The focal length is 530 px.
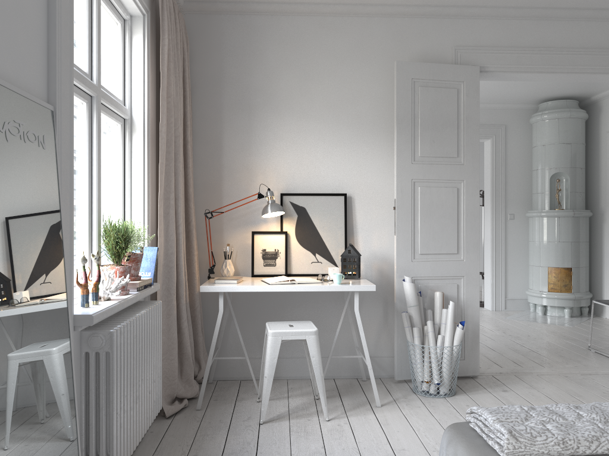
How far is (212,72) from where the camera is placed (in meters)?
3.92

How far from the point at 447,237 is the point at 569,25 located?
1.90m

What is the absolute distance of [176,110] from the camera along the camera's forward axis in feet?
10.7

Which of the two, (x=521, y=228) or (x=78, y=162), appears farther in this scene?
(x=521, y=228)

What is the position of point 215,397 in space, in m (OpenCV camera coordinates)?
(-0.59, 1.15, 3.53)

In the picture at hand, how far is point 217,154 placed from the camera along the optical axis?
3927 millimetres

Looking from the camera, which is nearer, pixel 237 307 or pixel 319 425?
pixel 319 425

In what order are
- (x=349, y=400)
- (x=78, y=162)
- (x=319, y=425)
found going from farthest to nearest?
1. (x=349, y=400)
2. (x=319, y=425)
3. (x=78, y=162)

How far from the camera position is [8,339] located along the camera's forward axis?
1.38 m

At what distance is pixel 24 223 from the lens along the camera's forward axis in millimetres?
1509

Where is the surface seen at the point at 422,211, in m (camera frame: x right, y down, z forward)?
(0.87, -0.11, 3.87)

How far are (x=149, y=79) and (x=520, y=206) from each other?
561cm

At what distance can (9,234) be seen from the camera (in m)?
1.42

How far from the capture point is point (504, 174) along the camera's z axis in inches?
280

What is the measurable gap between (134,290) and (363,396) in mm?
1754

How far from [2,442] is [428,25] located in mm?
3785

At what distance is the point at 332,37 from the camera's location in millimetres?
3966

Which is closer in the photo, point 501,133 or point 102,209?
point 102,209

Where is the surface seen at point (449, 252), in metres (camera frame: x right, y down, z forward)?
(1.08, 0.19, 3.91)

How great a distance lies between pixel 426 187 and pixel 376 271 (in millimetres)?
728

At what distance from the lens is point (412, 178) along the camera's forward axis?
12.6ft

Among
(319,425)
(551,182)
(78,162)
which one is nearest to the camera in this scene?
(78,162)

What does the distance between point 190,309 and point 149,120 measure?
4.36 feet
